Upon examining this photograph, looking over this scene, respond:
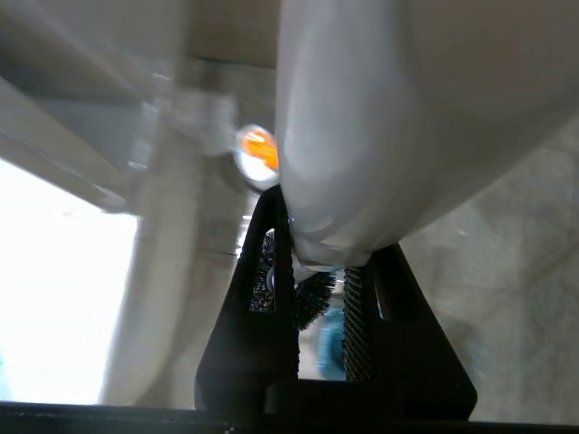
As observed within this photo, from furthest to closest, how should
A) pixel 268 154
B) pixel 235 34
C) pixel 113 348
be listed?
pixel 235 34 > pixel 268 154 > pixel 113 348

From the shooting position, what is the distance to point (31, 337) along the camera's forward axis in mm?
299

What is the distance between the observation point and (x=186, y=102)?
0.76 m

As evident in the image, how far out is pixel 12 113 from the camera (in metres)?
0.18

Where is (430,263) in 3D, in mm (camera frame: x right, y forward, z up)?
(248, 699, -82)

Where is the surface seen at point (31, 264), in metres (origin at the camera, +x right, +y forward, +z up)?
(-0.205, 0.302, -0.037)

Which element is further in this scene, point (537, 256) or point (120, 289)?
point (537, 256)

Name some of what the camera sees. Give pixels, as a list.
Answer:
- bristles (312,295)

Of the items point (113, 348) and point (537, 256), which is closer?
point (113, 348)

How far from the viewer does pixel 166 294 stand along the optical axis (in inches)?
24.83

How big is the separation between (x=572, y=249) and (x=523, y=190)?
0.440ft

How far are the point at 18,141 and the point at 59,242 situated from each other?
0.469 ft

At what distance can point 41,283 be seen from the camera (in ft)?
0.99

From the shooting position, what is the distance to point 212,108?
2.484 feet

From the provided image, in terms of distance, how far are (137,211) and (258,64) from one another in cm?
51.8

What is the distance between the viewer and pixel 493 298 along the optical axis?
69.9 cm

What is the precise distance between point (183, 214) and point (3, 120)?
1.647ft

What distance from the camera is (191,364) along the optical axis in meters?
0.71
